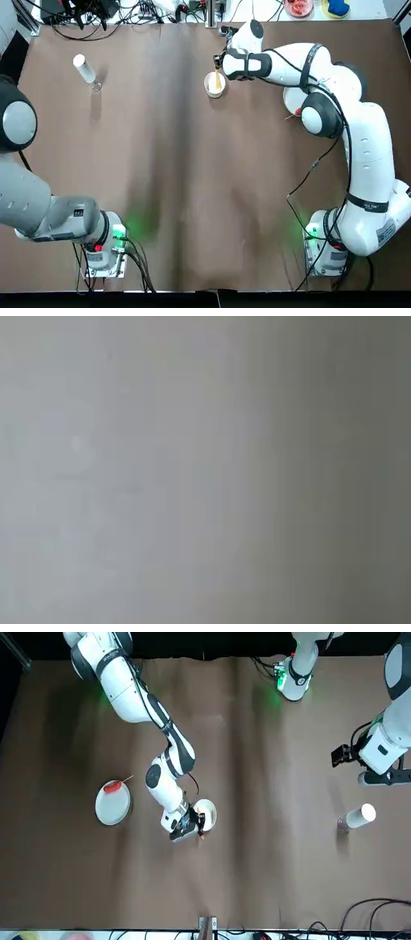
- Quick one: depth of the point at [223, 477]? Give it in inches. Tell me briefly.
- Maybe 21.0 in.
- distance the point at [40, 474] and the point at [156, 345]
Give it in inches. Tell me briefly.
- About 5.8 in apart.
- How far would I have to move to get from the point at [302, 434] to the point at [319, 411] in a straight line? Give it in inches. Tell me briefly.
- 0.9 in or so.
